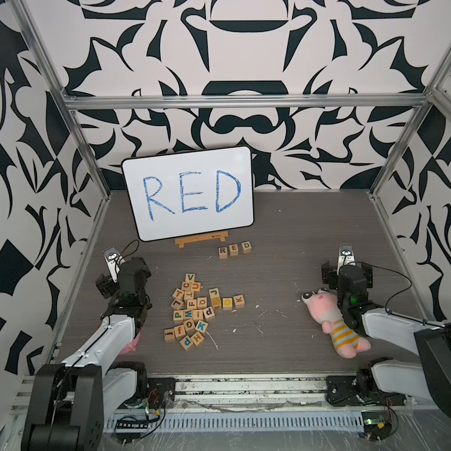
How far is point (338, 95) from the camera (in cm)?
95.8
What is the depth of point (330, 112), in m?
1.005
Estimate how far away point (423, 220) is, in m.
0.985
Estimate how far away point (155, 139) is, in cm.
107.5
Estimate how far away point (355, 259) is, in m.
0.809
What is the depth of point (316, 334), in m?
0.855
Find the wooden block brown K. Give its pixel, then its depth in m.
(239, 301), 0.892 m
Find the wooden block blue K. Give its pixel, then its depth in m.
(201, 326), 0.841 m
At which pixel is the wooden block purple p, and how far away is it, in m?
(209, 314), 0.866 m
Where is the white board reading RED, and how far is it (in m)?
(182, 194), 0.953 m
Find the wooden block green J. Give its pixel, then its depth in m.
(214, 293), 0.906 m
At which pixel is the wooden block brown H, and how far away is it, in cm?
(197, 338), 81.9 cm
